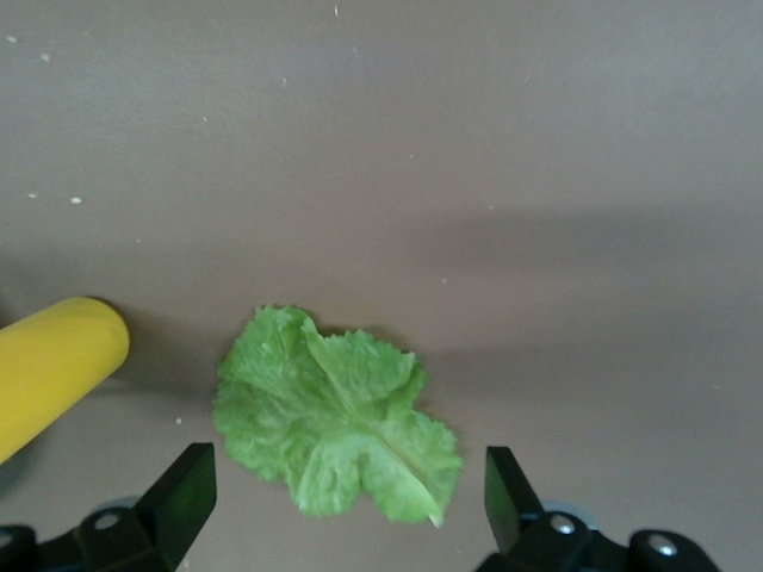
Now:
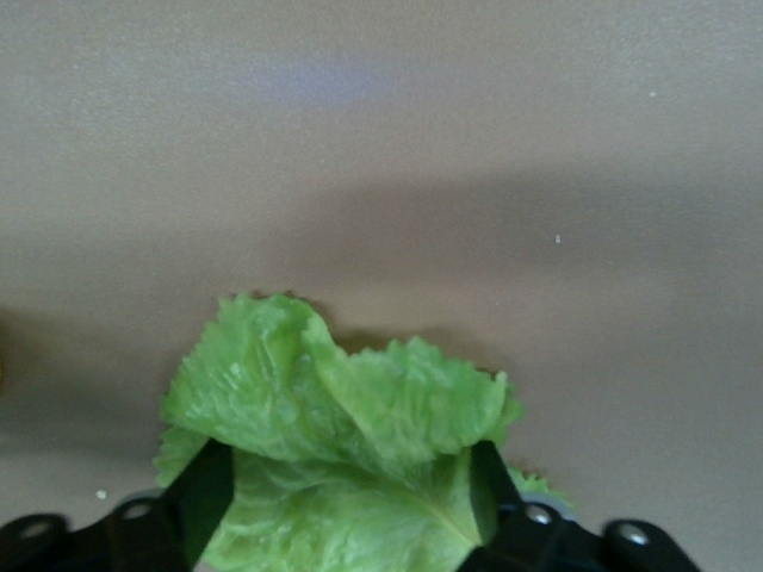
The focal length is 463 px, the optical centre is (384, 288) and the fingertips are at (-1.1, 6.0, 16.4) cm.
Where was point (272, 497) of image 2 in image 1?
[281, 422]
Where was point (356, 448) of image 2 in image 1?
[329, 394]
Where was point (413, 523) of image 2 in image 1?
[362, 439]
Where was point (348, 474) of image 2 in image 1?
[325, 410]
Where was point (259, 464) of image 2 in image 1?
[275, 401]
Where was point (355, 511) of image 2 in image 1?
[328, 432]
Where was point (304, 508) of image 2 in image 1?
[299, 430]
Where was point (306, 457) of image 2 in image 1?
[301, 398]
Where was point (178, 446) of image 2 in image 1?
[227, 392]
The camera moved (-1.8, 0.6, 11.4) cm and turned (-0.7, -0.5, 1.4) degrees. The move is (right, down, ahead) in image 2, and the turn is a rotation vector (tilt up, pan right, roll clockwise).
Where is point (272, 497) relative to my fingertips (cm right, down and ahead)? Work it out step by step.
Same point in image 1: (281, 422)
Lens distortion: small
Without the rotation = (281, 422) rotated by (0.7, 0.5, -1.4) degrees = (289, 418)
Parallax in y = 418 - 497 = -79 px
Pixels from centre = 418 - 288 = 130 px
Depth = (focal length * move down - pixels from centre * move ahead) / parallax = (463 * 0.6 - 130 * 11.4) / (-79) = (277.8 - 1482) / (-79) = -1204.2 / (-79) = 15.2 cm
Right of the camera = (x - centre x) * depth / focal length = (272 - 384) * 15.2 / 463 = -3.7 cm
Down from the camera = (y - centre y) * depth / focal length = (497 - 288) * 15.2 / 463 = 6.9 cm
From the fingertips = (right, down, depth) - fingertips = (-3.7, 6.9, 15.2) - (-1.1, 6.0, 16.4) = (-2.6, 0.9, -1.2) cm
Is that point where the fingertips would close? maybe
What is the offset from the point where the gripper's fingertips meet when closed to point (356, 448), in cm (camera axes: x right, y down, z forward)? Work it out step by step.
Same point in image 1: (329, 394)
Lens distortion: small
Without the rotation = (329, 394) rotated by (0.7, 0.5, -1.4) degrees = (336, 389)
Parallax in y = 389 - 448 = -59 px
Pixels from centre = 389 - 288 = 101 px
Depth = (focal length * move down - pixels from centre * move ahead) / parallax = (463 * 0.6 - 101 * 11.4) / (-59) = (277.8 - 1151.4) / (-59) = -873.6 / (-59) = 14.8 cm
Right of the camera = (x - centre x) * depth / focal length = (356 - 384) * 14.8 / 463 = -0.9 cm
Down from the camera = (y - centre y) * depth / focal length = (448 - 288) * 14.8 / 463 = 5.1 cm
From the fingertips = (right, down, depth) - fingertips = (-0.9, 5.1, 14.8) - (-1.1, 6.0, 16.4) = (0.2, -0.9, -1.6) cm
Is that point where the fingertips would close? maybe
